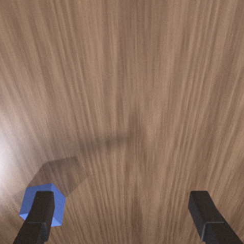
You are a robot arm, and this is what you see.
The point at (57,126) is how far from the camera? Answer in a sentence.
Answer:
The distance from the camera to the point at (57,126) is 20.9 cm.
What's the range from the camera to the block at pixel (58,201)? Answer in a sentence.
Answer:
From the lens, the block at pixel (58,201) is about 26.5 cm away.
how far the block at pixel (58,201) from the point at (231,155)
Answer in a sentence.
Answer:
Measured point to point, the block at pixel (58,201) and the point at (231,155) are 15.7 cm apart.
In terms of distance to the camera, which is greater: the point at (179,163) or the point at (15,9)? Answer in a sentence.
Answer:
Out of the point at (179,163) and the point at (15,9), the one further from the camera is the point at (179,163).
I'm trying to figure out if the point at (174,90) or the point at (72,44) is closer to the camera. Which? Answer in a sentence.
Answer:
In the comparison between the point at (174,90) and the point at (72,44), the closer to the camera is the point at (72,44).
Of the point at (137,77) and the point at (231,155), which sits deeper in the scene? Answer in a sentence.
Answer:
Out of the point at (137,77) and the point at (231,155), the one further from the camera is the point at (231,155).
